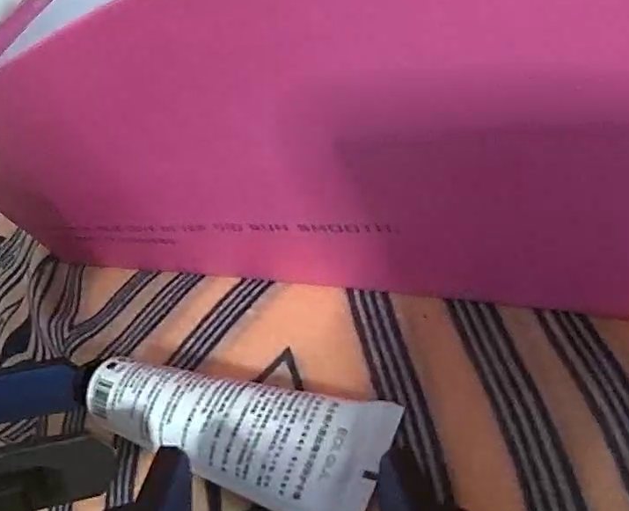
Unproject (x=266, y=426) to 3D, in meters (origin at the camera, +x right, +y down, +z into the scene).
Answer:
(-0.012, 0.042, 0.129)

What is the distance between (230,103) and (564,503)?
110mm

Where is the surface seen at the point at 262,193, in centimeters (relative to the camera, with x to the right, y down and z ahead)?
(-1.3, -1.6, 13.4)

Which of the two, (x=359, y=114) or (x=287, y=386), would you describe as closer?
(x=359, y=114)

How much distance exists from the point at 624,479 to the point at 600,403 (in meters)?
0.019

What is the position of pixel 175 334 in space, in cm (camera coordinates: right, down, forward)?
(-4.8, 2.7, 18.3)

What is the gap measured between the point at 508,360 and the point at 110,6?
0.119 meters

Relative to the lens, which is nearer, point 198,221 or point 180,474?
point 180,474

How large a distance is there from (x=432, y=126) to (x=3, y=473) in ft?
0.392

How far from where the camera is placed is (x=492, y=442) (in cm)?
11.5

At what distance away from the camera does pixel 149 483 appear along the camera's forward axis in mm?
94

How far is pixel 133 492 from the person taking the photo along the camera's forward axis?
0.481ft

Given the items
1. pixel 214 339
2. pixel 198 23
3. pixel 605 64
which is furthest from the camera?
pixel 214 339

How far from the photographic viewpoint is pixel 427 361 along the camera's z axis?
0.448 feet

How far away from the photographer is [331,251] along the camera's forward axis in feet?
0.487

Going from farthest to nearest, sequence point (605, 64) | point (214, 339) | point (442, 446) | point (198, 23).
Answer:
1. point (214, 339)
2. point (442, 446)
3. point (198, 23)
4. point (605, 64)

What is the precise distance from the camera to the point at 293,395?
0.450 feet

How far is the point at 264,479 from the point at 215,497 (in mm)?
23

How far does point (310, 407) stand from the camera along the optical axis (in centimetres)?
13.1

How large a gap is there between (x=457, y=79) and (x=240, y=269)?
113mm

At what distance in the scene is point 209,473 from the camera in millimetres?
132

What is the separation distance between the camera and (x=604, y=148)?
0.082m

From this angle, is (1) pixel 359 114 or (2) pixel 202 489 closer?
(1) pixel 359 114
